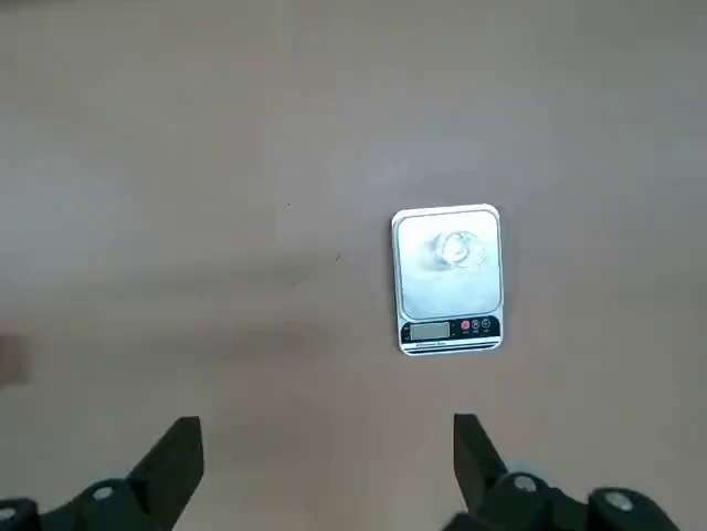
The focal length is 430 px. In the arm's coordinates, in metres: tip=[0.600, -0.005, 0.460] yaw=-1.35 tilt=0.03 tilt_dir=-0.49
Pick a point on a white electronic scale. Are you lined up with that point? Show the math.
White electronic scale: pixel (446, 282)
Spot straight below the gripper: (344, 275)
Error right in the image: about 0.138 m
Error up in the image: about -0.007 m
Image right, in the arm's axes = (cos(yaw), sin(yaw)) = (cos(-1.35), sin(-1.35)) = (0.219, -0.976)
Image up, in the arm's axes = (-sin(yaw), cos(yaw)) = (0.976, 0.219)
Move = error right * image right + error up * image up = 0.138 * (0.219, -0.976) + (-0.007) * (0.976, 0.219) = (0.023, -0.136) m
Target = tip + move = (0.600, -0.005) + (0.023, -0.136) = (0.623, -0.141) m
Length of the move = sqrt(0.023^2 + (-0.136)^2) = 0.138 m
Lined up (within 0.02 m)? 0.138 >= 0.02, so no
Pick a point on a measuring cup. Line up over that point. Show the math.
Measuring cup: pixel (456, 248)
Spot straight below the gripper: (344, 275)
Error right in the image: about 0.149 m
Error up in the image: about 0.039 m
Image right, in the arm's axes = (cos(yaw), sin(yaw)) = (cos(-1.35), sin(-1.35)) = (0.219, -0.976)
Image up, in the arm's axes = (-sin(yaw), cos(yaw)) = (0.976, 0.219)
Move = error right * image right + error up * image up = 0.149 * (0.219, -0.976) + 0.039 * (0.976, 0.219) = (0.071, -0.137) m
Target = tip + move = (0.600, -0.005) + (0.071, -0.137) = (0.671, -0.142) m
Length of the move = sqrt(0.071^2 + (-0.137)^2) = 0.154 m
Lined up already (within 0.02 m)? 0.154 >= 0.02, so no
